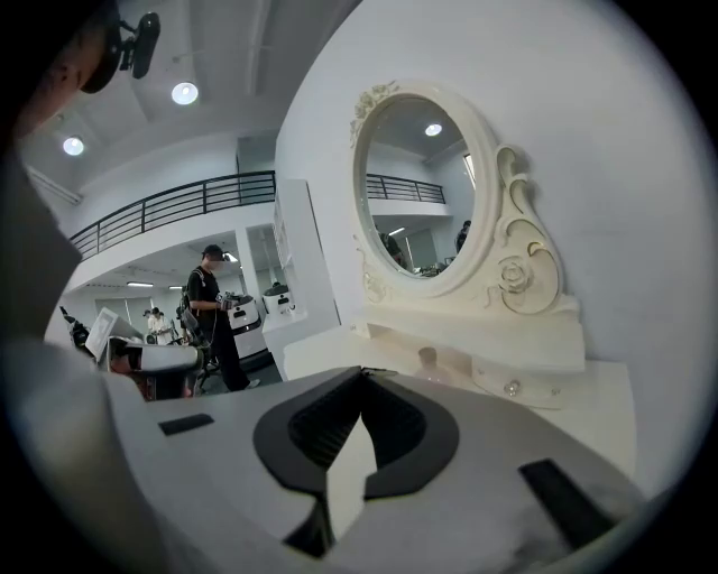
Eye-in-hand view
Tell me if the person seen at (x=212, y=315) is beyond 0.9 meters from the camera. Yes.
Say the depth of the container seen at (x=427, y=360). ~26.7 centimeters.
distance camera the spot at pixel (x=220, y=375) ~192.7 centimeters.
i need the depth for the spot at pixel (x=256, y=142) ~339.9 centimeters.
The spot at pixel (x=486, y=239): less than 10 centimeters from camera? No.
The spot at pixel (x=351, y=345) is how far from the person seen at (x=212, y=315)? ~161.9 centimeters.
